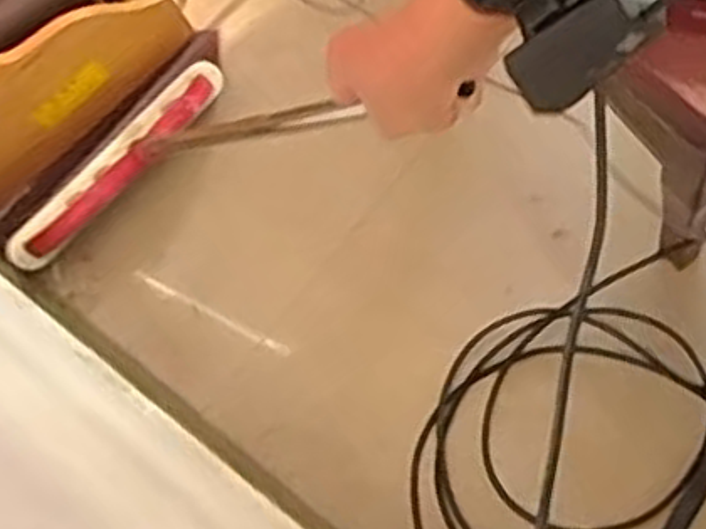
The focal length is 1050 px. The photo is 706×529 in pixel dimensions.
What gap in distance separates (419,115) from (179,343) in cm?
69.0

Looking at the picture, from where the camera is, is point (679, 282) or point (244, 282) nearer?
point (679, 282)

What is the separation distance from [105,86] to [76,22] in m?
0.093

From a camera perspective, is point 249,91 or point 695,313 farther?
point 249,91

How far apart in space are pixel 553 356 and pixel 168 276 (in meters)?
0.415

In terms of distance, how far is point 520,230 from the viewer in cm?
110.4

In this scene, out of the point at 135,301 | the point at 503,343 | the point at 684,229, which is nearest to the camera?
the point at 684,229

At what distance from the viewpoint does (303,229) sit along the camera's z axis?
1.161 m

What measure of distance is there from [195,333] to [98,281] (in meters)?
0.122

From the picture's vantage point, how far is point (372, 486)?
1072mm

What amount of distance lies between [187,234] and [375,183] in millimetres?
208

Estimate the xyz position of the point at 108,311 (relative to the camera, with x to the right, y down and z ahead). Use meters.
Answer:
(-0.248, 0.045, 1.185)

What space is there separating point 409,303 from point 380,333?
1.66 inches

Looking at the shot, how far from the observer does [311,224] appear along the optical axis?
116.1 centimetres

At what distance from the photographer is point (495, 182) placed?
112.5cm

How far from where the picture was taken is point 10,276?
3.781ft

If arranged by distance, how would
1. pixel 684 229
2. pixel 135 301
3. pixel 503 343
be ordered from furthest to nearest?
pixel 135 301 → pixel 503 343 → pixel 684 229

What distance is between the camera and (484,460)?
3.470ft

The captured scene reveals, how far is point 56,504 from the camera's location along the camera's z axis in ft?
1.971

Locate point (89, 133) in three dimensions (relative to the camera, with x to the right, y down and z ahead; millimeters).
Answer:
(-278, -146, 1207)

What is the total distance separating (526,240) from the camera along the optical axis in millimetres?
1100

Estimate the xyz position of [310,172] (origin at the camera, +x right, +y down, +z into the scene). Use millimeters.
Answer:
(-44, -103, 1183)
